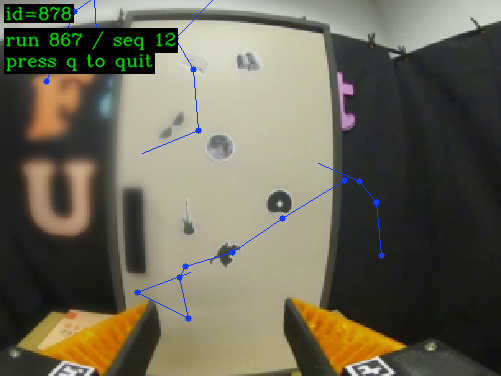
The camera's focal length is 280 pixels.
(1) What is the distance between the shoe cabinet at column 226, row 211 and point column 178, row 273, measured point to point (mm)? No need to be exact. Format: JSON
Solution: {"estimate_mm": 137}
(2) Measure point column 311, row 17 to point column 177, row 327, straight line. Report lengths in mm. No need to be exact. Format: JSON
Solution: {"estimate_mm": 1466}
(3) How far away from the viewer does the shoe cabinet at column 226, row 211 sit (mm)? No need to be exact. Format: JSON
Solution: {"estimate_mm": 422}
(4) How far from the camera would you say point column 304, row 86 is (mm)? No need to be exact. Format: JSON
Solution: {"estimate_mm": 432}
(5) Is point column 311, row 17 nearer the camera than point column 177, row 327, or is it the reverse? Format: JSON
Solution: {"estimate": "point column 177, row 327"}
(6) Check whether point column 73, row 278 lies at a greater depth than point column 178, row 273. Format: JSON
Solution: {"estimate": true}
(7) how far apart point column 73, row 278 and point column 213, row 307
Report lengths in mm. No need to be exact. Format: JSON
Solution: {"estimate_mm": 804}
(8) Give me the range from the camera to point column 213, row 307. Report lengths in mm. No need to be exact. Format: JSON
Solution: {"estimate_mm": 423}
